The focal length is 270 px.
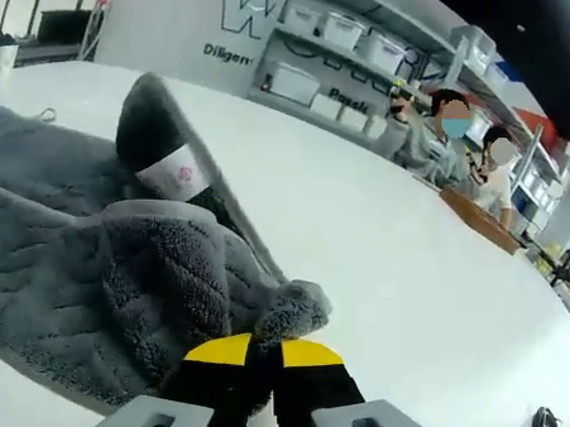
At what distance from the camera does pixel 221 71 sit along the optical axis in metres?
2.258

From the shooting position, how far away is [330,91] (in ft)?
7.916

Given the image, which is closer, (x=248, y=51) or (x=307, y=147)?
(x=307, y=147)

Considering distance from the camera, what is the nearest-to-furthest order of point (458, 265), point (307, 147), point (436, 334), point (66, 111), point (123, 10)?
1. point (436, 334)
2. point (66, 111)
3. point (458, 265)
4. point (307, 147)
5. point (123, 10)

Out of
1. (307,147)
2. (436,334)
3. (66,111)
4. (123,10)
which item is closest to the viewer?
(436,334)

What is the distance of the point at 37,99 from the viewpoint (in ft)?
0.908

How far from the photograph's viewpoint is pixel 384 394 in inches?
5.05

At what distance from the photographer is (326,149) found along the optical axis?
650 mm

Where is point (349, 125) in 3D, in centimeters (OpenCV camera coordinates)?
(57.7, -76.1, 221.3)

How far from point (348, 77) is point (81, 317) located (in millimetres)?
2744

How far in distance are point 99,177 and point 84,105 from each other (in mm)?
258

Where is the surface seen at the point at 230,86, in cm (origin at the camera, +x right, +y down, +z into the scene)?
(-49.6, -122.7, 233.5)

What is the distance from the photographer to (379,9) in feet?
5.471

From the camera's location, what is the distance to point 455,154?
126.3cm

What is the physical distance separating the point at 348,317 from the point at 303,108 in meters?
2.056

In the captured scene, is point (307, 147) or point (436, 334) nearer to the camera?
point (436, 334)

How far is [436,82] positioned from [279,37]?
1692 millimetres

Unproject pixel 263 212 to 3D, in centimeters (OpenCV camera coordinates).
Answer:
(-2.0, -0.1, 25.5)

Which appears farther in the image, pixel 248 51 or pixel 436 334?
pixel 248 51

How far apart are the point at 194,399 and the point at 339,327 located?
12.7 cm

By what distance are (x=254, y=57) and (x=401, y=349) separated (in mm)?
2607

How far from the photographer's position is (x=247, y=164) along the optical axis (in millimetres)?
344

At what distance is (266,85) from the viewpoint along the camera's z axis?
6.798 ft
